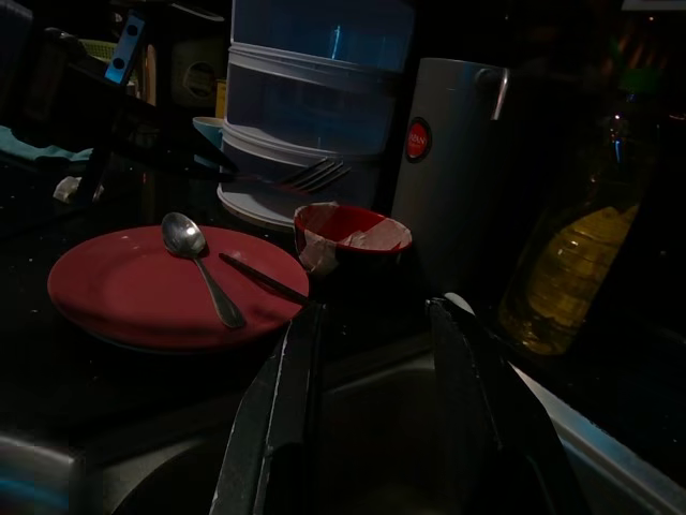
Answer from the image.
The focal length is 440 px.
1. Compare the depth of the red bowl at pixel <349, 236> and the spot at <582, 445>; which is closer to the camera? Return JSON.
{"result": "spot at <582, 445>"}
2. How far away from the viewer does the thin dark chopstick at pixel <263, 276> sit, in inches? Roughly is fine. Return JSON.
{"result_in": 17}
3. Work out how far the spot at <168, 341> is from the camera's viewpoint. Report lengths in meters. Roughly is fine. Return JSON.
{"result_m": 0.33}
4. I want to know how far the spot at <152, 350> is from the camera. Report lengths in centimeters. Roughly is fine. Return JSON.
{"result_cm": 32}
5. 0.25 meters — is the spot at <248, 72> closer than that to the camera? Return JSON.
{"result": false}
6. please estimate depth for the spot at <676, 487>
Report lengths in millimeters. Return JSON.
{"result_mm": 330}
